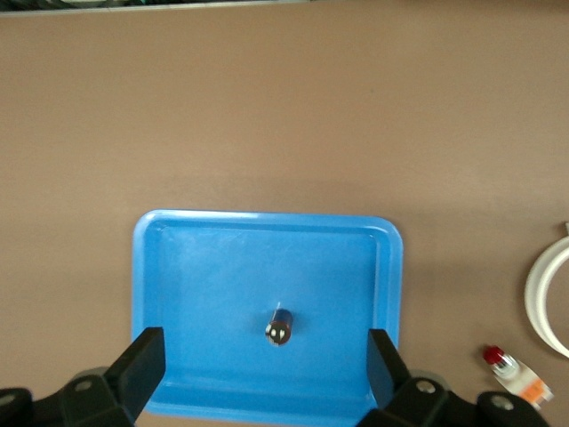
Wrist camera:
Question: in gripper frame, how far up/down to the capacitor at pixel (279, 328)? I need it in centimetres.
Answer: down 9.0

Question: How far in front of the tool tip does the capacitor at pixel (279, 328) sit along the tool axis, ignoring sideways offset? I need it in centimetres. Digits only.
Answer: 23.6

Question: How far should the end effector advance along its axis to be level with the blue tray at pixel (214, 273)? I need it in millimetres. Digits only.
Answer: 290

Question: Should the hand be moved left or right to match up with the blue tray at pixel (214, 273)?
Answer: left

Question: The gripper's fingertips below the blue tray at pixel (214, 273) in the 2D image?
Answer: Yes

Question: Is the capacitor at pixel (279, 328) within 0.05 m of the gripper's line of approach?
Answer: No

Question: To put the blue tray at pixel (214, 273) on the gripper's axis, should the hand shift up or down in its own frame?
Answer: down

